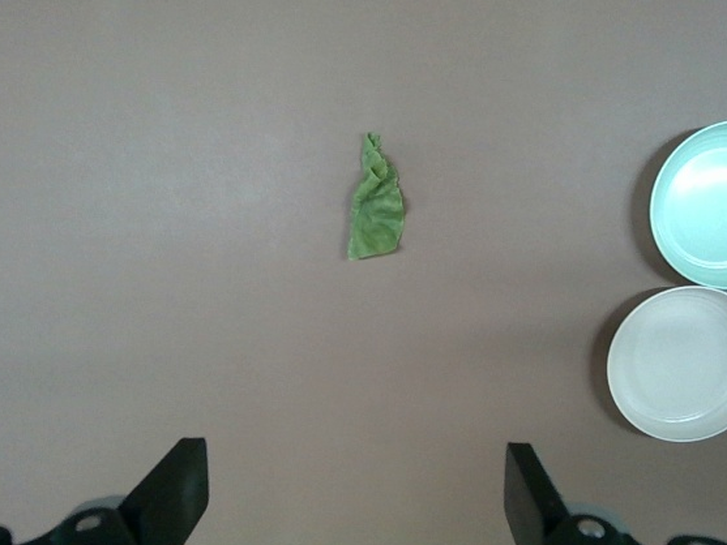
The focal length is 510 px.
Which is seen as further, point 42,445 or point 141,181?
point 42,445

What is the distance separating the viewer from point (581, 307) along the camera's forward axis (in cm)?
61.9

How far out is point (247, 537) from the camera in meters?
0.683

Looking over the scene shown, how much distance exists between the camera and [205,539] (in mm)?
687

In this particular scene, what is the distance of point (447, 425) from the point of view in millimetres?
648

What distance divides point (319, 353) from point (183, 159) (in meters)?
0.292

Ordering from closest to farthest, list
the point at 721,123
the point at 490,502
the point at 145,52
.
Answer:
the point at 721,123 → the point at 145,52 → the point at 490,502

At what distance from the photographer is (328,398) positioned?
0.653 metres

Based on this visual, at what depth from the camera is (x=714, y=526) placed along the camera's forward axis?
0.641 metres

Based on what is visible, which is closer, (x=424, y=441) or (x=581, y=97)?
(x=581, y=97)

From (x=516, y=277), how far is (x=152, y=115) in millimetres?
486

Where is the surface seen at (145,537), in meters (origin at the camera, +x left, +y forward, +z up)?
(0.051, 0.119, -0.062)

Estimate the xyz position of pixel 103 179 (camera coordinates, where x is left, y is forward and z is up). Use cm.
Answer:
(31.9, 63.7, 11.5)

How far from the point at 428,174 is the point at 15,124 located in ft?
1.666

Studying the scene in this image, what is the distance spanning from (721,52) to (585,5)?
17.1cm

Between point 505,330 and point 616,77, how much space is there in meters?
0.331

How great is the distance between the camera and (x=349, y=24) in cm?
59.6

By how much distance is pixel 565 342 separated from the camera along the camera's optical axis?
62.6 cm

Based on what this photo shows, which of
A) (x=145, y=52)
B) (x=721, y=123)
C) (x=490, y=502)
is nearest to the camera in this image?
(x=721, y=123)

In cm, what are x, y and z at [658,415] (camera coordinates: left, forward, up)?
(-37.5, 61.9, -18.2)

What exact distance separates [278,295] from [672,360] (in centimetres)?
50.3

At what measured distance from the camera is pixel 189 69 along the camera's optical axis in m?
0.614

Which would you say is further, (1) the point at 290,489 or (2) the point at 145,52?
(1) the point at 290,489
